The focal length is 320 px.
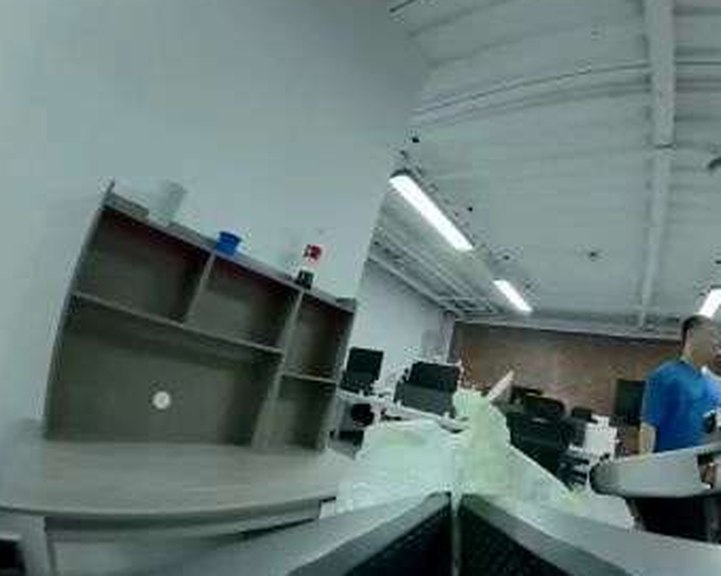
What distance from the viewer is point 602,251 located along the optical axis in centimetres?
293.0

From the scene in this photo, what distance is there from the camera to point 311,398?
126.8 centimetres

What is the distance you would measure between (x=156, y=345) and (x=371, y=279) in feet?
11.976

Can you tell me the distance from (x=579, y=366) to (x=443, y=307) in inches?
95.19

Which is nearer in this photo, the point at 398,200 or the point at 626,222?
the point at 626,222

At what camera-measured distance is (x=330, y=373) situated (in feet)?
4.105

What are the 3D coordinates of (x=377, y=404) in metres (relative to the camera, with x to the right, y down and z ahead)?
(0.142, 1.204, 3.201)

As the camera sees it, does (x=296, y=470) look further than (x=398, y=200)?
No

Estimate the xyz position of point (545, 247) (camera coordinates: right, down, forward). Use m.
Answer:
(2.121, -0.542, 3.356)

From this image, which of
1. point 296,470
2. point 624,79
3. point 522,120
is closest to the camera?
point 296,470

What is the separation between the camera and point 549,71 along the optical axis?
1549mm

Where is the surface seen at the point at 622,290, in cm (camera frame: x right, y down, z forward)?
(350.9, -9.4, 344.5)

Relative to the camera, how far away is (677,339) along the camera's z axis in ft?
10.781

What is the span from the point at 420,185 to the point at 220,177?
1.699m

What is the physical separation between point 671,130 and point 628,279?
266.2 centimetres

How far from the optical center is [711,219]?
5.683 ft

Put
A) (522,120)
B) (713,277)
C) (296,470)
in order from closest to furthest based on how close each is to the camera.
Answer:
1. (296,470)
2. (522,120)
3. (713,277)

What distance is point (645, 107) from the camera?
1.380 meters

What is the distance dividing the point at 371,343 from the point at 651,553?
14.473 feet

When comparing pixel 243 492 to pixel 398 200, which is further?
pixel 398 200

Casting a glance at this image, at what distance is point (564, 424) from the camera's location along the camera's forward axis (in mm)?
1755

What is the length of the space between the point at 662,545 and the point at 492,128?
2633 mm

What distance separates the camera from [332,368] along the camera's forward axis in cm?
125.0
